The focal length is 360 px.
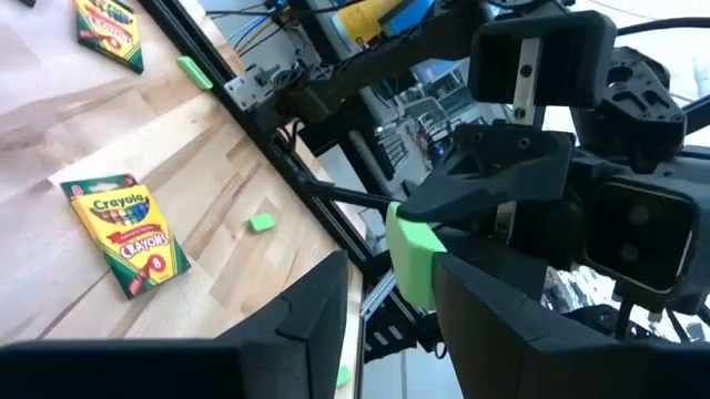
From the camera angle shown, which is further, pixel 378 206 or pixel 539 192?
pixel 378 206

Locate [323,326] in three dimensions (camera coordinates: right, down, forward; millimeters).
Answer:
(-7, 24, 70)

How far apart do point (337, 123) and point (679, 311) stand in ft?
2.901

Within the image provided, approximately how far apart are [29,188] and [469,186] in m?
0.331

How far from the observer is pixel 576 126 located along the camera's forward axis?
271mm

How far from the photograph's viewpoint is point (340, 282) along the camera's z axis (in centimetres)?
8.6

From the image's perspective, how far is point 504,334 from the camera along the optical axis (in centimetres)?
6.4

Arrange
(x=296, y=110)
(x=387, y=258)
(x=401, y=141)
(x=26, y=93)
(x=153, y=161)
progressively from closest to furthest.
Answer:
(x=26, y=93)
(x=153, y=161)
(x=296, y=110)
(x=387, y=258)
(x=401, y=141)

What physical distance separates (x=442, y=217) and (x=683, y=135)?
189mm

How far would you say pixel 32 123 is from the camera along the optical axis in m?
0.304

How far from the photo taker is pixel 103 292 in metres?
0.291

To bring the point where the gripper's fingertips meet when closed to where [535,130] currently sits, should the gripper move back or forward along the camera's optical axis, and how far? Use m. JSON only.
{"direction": "forward", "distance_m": 0.053}

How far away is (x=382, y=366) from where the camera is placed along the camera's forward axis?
7.648ft

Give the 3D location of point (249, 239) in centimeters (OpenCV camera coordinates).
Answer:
(-14.6, 5.0, 48.3)

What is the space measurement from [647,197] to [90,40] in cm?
51.4

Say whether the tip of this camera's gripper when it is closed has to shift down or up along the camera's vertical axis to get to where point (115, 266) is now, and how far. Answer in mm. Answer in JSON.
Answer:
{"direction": "down", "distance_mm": 35}

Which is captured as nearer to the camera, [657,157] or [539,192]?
[539,192]

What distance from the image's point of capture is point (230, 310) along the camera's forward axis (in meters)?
0.396

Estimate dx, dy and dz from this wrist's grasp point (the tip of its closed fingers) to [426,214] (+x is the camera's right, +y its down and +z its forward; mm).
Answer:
(16, -15, 28)

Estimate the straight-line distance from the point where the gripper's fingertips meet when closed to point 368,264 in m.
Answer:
0.635

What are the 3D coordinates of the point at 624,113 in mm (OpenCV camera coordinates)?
(175, -59, 234)

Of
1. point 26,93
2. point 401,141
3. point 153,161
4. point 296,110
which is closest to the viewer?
point 26,93

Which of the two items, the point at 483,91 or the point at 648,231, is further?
the point at 483,91

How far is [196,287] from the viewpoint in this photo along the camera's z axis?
37.2 cm

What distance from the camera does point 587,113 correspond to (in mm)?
256

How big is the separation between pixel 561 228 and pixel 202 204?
0.387 meters

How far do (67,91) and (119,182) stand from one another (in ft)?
0.334
